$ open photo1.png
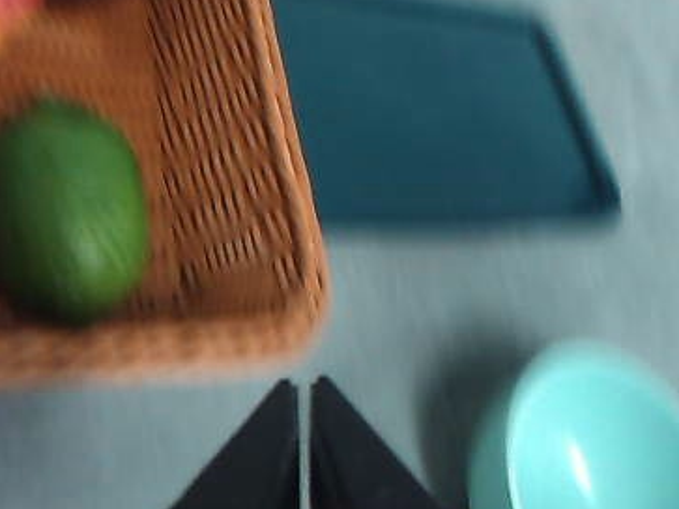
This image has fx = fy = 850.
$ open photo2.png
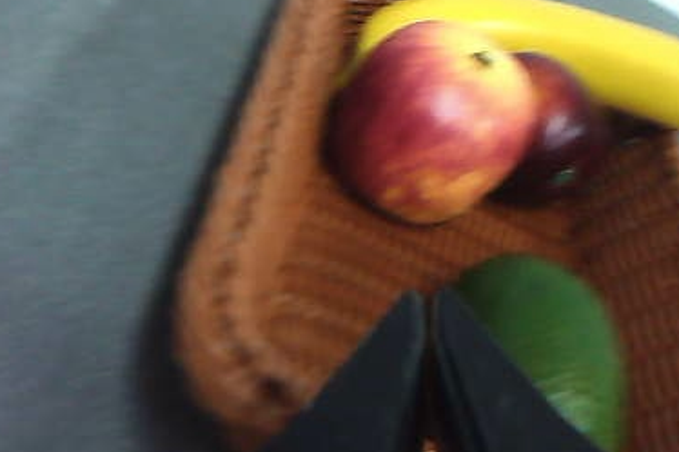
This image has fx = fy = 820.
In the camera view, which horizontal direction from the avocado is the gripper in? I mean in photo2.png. left
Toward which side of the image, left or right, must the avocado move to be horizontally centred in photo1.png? right
